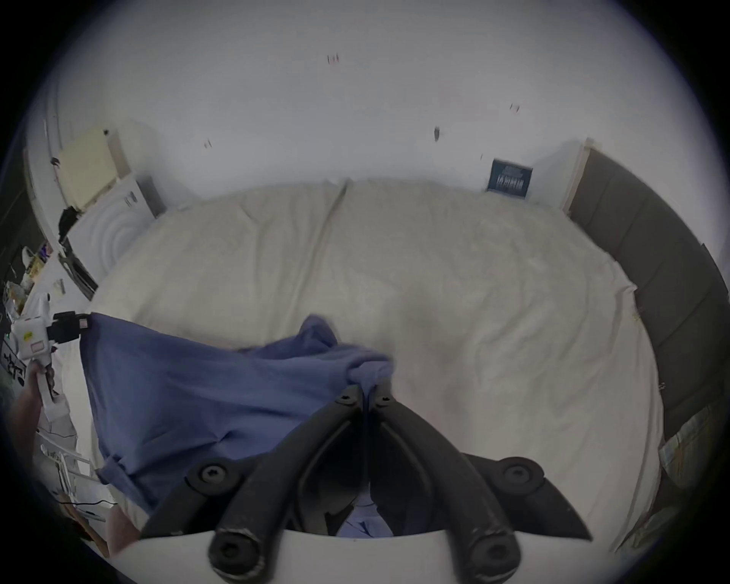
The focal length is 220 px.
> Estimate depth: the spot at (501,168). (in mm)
619 mm, roughly.
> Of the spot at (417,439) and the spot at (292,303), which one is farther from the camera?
The spot at (292,303), by depth.
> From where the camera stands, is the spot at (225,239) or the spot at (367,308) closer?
Going with the spot at (367,308).
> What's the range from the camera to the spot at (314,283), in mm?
I'd estimate 390 mm.
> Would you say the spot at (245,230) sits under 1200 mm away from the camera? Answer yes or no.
Yes
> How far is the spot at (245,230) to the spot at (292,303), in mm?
340 mm
